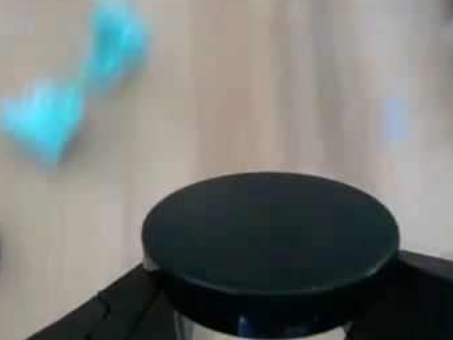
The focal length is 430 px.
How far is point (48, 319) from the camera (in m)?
0.25
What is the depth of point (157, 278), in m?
0.08
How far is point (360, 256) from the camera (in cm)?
7.4
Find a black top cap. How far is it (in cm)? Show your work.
Pixel: (272, 243)
Edge pixels: (145, 255), (393, 255)
Size in pixels = 393 - 145 = 248 px
Real size ≈ 4.4 cm
Distance from the camera = focal length × real size / size in pixels = 430 × 4.4 / 248 = 7.6 cm
